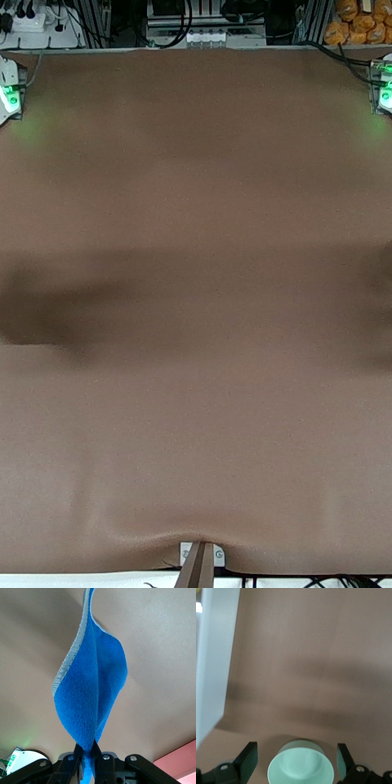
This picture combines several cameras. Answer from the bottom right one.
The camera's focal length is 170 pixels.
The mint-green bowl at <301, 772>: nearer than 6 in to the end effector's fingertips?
no

